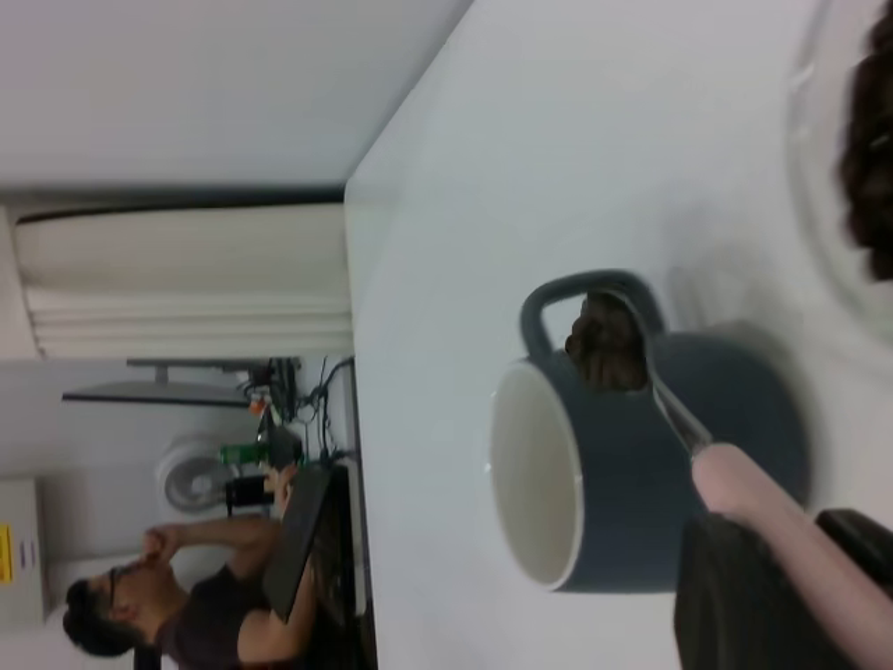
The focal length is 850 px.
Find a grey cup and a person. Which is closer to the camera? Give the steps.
Grey cup: pixel (642, 448), depth ≈ 26.2 cm
Person: pixel (169, 600), depth ≈ 210.3 cm
Comparison: 26.2 < 210.3
Closer: grey cup
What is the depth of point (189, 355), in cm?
95.8
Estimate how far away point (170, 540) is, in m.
2.139
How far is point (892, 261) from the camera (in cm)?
16.2
